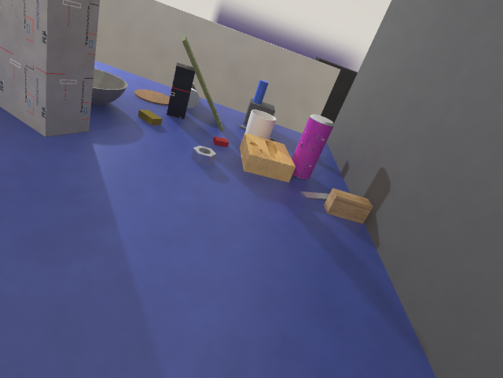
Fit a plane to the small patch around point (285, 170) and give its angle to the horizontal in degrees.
roughly 90 deg
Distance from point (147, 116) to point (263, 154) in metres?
roughly 0.27 m
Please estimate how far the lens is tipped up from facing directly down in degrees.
roughly 63 deg
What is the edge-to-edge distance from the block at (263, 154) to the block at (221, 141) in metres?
roughly 0.03 m
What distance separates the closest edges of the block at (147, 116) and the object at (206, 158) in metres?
roughly 0.14 m
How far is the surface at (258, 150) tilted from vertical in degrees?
roughly 89 deg
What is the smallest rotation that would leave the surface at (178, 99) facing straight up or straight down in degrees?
roughly 90 deg
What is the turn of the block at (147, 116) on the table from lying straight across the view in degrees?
roughly 37 deg
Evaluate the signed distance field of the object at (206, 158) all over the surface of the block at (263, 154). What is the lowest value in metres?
roughly 0.06 m
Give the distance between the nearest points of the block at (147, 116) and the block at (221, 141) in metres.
roughly 0.12 m
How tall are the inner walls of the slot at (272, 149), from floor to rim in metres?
roughly 0.01 m
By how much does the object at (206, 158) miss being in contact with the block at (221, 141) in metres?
roughly 0.08 m
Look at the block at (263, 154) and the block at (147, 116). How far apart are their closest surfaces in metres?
roughly 0.18 m
